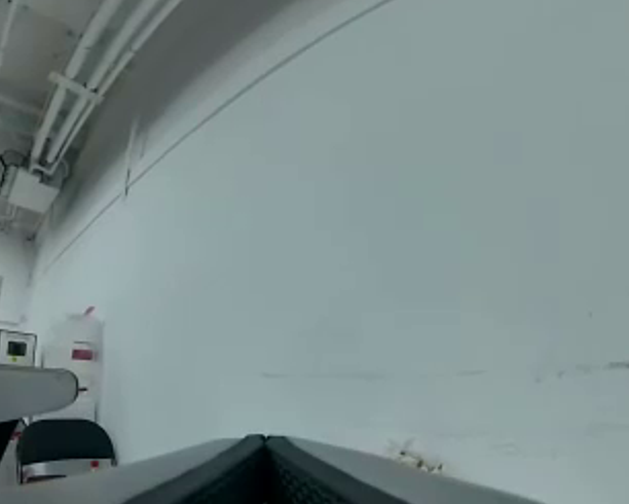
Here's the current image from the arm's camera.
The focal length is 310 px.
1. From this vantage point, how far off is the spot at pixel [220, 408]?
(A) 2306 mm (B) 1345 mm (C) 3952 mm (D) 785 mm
(D) 785 mm
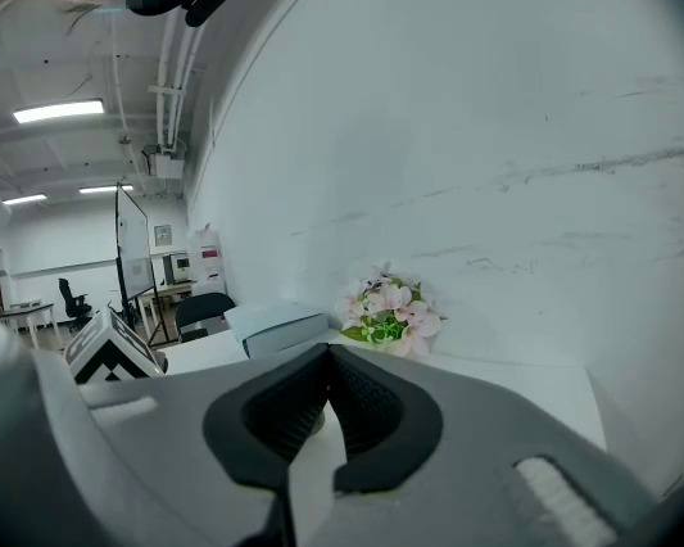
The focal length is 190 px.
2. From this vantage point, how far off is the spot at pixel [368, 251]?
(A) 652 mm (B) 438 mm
(B) 438 mm
